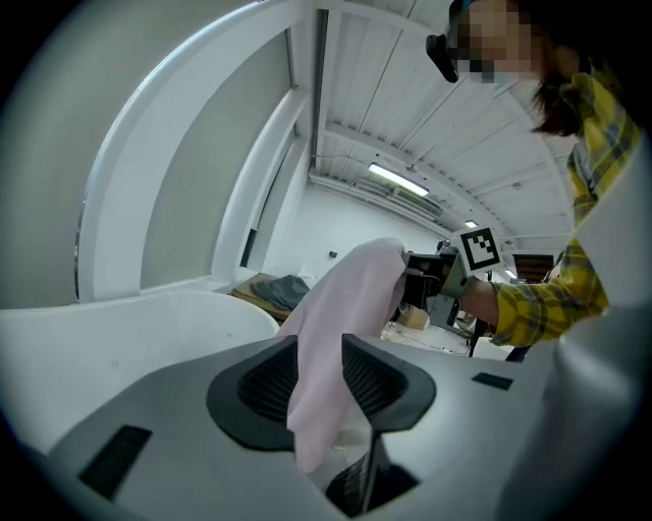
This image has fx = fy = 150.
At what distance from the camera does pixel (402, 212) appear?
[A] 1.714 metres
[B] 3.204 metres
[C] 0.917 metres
[B]
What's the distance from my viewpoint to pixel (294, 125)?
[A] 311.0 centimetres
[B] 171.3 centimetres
[B]
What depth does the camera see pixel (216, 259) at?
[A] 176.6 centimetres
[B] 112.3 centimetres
[B]
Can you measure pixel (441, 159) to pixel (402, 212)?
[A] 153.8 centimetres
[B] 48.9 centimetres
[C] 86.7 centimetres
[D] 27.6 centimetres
[A]
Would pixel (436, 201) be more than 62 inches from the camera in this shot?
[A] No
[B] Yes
[B]
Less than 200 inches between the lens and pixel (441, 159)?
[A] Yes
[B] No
[A]
